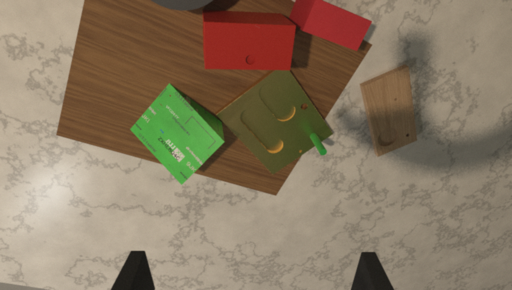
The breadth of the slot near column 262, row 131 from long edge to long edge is 1.1 in.
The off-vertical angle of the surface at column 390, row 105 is 90°.
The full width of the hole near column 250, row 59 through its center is 0.4 in.
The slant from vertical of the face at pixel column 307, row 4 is 0°.
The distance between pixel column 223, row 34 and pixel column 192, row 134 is 6.1 in.
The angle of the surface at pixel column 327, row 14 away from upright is 90°.
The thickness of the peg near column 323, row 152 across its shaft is 0.4 in.
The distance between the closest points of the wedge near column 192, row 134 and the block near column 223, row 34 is 2.6 in.
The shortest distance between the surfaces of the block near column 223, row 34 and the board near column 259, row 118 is 0.6 in.
